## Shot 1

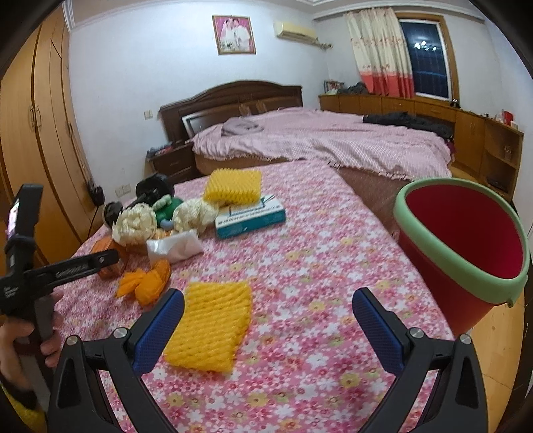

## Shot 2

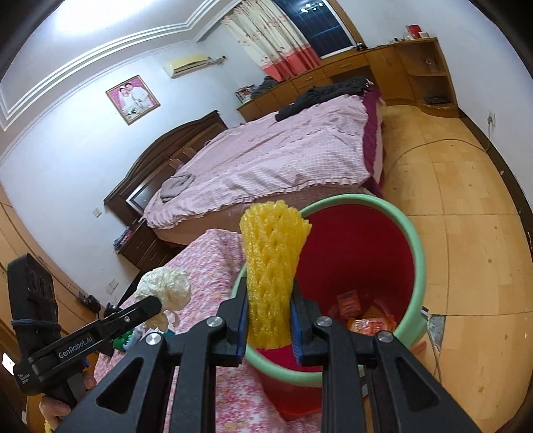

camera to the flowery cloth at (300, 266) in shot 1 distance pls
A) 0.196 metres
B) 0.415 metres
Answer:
A) 0.196 metres
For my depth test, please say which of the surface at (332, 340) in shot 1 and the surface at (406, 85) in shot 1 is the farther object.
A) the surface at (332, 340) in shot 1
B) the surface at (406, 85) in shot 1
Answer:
B) the surface at (406, 85) in shot 1
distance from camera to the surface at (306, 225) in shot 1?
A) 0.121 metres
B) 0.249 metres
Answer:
B) 0.249 metres
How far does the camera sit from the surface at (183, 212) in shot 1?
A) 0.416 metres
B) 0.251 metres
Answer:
B) 0.251 metres
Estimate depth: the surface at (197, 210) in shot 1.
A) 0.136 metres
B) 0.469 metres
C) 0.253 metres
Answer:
C) 0.253 metres
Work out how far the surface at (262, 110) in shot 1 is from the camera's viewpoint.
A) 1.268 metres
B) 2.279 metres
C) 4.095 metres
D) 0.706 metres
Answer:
B) 2.279 metres
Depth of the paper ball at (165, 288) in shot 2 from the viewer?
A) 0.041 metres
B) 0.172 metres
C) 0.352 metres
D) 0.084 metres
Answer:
B) 0.172 metres
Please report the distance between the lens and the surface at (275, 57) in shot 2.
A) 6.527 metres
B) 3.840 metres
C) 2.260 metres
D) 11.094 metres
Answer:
C) 2.260 metres
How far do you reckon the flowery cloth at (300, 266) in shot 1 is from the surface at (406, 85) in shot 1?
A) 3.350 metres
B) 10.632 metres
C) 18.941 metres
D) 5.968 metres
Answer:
A) 3.350 metres
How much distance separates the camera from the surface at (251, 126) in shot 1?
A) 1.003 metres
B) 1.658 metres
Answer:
B) 1.658 metres
